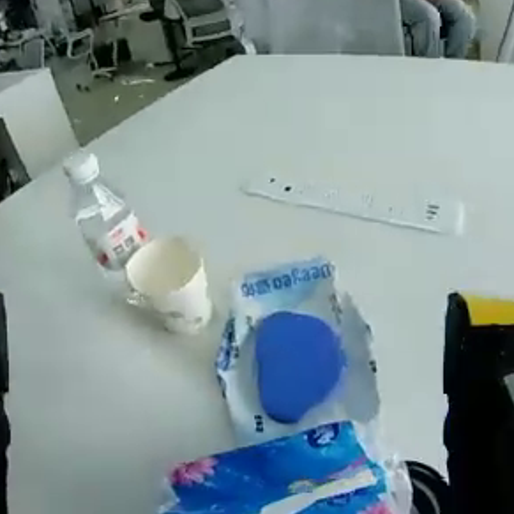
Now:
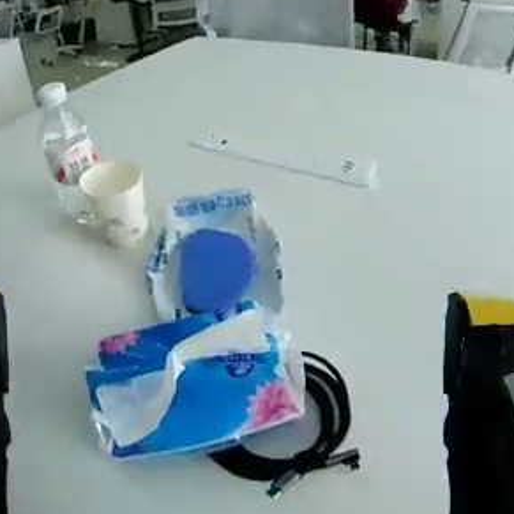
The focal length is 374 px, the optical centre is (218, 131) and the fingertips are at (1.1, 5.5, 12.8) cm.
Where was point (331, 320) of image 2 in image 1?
[428, 411]
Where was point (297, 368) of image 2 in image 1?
[404, 490]
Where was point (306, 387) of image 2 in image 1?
[412, 502]
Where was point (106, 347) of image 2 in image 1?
[180, 477]
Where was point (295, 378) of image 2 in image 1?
[400, 499]
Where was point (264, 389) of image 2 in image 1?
[365, 513]
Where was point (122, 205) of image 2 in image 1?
[182, 299]
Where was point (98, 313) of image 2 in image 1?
[162, 421]
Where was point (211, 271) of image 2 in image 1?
[292, 367]
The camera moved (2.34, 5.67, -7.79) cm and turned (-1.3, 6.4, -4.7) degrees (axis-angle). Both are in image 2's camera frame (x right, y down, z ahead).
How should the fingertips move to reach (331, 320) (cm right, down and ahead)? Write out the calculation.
Same point in image 1: (428, 411)
Lens distortion: too large to triangulate
Depth ~ 29.6 cm
Right of the camera ~ 10.1 cm
Down from the camera ~ 17.1 cm
Offset = (right, down, depth) - fingertips = (10.1, 17.1, 29.6) - (1.1, 5.5, 12.8) = (9.0, 11.6, 16.8) cm
Between the fingers? no
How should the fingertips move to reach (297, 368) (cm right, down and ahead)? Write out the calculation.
Same point in image 1: (404, 490)
Lens distortion: too large to triangulate
Depth ~ 21.0 cm
Right of the camera ~ 5.3 cm
Down from the camera ~ 15.9 cm
Offset = (right, down, depth) - fingertips = (5.3, 15.9, 21.0) - (1.1, 5.5, 12.8) = (4.2, 10.4, 8.2) cm
Between the fingers? no
